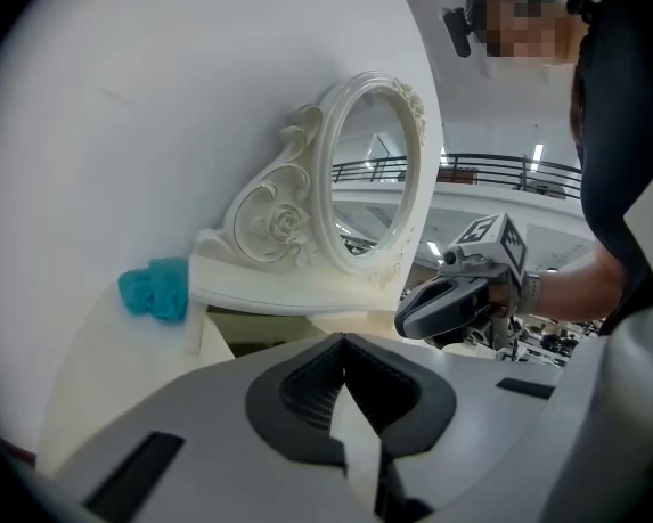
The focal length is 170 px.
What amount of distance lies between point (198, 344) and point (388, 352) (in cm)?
20.0

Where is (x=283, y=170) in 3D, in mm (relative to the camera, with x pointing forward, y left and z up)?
(268, 76, 154)

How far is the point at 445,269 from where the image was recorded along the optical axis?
0.20 meters

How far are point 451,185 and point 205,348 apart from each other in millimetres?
3371

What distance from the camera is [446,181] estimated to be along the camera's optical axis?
2599 mm

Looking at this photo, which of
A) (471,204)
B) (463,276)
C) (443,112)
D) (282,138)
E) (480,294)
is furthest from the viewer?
(443,112)

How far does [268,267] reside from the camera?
1.012 ft

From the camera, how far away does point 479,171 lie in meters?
2.17

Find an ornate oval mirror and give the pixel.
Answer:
[368, 171]

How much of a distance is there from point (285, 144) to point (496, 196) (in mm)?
3060

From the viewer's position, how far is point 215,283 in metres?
0.17

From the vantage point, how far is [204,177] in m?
0.23

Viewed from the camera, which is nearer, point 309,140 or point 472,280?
point 472,280

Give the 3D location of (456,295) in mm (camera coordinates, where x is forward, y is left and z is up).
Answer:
(142, -126, -35)

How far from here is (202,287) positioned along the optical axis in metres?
0.14

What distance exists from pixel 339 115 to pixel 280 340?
42.3 cm

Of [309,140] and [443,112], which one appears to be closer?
[309,140]

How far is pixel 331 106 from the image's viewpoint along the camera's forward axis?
0.898 feet
